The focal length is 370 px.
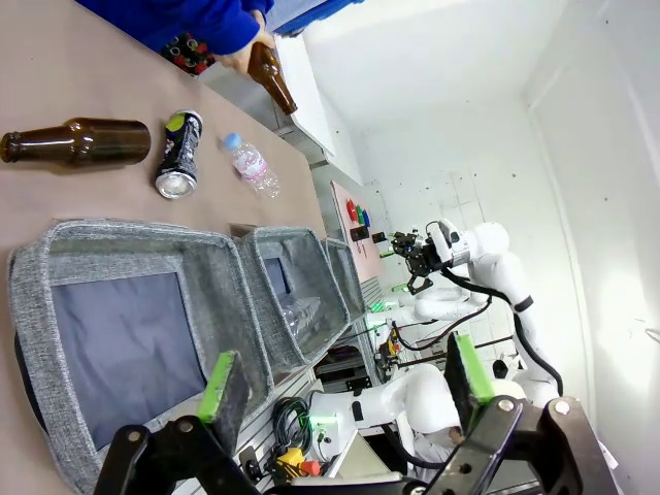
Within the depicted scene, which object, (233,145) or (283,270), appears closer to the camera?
(233,145)

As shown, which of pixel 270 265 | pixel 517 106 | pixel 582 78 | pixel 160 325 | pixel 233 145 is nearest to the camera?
pixel 160 325

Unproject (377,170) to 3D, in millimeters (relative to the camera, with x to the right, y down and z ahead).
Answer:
(449, -776, 3446)

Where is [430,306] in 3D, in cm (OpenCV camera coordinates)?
(57.1, 30.5, 206.6)

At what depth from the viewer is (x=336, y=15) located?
1726 millimetres

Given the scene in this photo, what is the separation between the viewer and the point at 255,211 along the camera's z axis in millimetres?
753

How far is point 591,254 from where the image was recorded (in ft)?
8.514

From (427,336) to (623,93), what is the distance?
206.4 centimetres

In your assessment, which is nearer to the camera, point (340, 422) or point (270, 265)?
point (270, 265)

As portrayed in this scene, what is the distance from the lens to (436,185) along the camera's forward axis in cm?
329.6

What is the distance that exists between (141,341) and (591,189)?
9.788 feet

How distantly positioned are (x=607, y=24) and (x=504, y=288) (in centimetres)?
177.6

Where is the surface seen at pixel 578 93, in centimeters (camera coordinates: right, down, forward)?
(169.8, -109.5, 200.1)

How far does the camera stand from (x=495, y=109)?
3.039 meters

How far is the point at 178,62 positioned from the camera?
44.86 inches

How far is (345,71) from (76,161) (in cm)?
235.3

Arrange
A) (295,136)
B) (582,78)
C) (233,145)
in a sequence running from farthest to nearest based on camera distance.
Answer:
(582,78), (295,136), (233,145)

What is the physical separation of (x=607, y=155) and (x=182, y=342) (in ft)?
8.626

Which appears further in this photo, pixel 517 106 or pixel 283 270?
pixel 517 106

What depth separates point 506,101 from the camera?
2996 mm

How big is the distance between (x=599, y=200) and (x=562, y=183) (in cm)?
57.9

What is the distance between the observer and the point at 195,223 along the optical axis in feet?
1.754

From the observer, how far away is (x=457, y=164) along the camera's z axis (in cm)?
321.4
